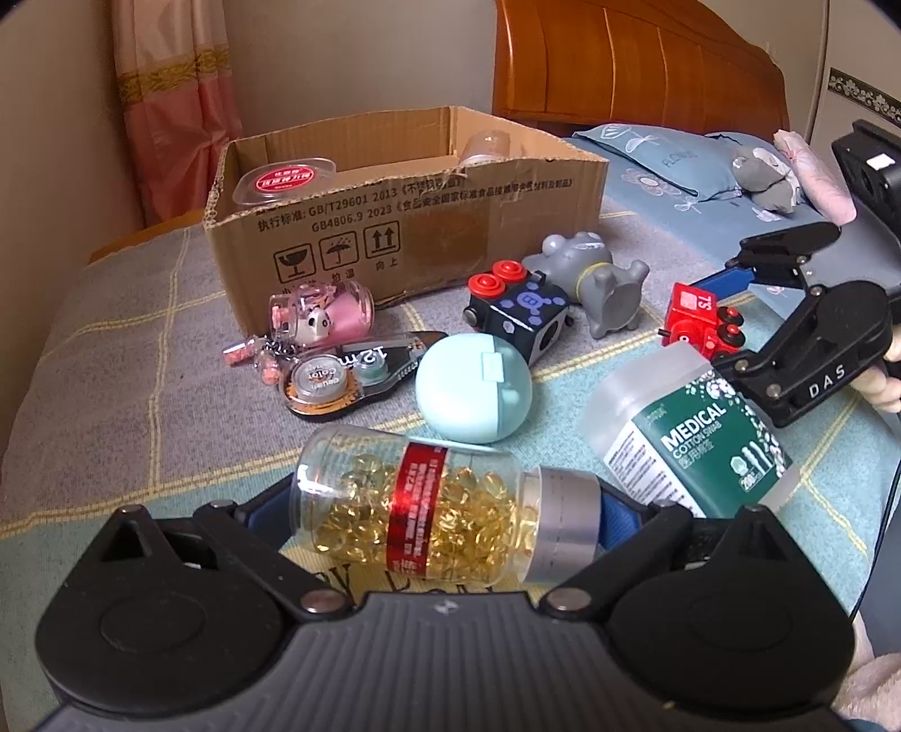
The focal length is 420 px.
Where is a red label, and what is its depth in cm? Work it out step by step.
Pixel: (414, 499)
Edge pixels: (391, 504), (433, 512)
Size in pixels = √((433 - 391)² + (512 - 504)²) = 43 px
Physical size ≈ 1.2 cm
Distance = focal length × physical size / size in pixels = 420 × 1.2 / 43 = 11.7 cm
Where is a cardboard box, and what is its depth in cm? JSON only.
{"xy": [405, 222], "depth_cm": 21.7}
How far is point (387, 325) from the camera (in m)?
0.238
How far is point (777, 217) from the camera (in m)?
0.783
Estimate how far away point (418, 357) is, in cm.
20.8
